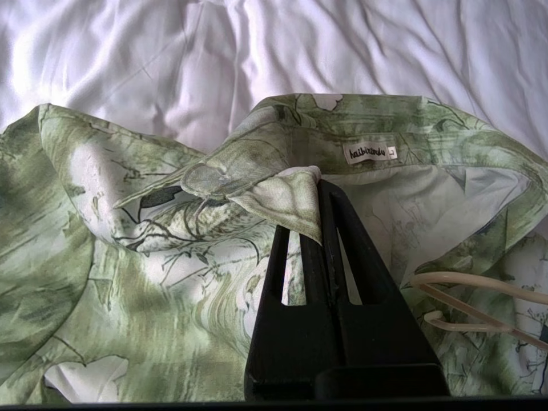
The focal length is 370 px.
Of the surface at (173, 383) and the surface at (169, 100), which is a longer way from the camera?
surface at (169, 100)
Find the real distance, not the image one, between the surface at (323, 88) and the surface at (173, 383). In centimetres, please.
27.1
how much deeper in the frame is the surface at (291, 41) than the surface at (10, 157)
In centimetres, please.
9.7
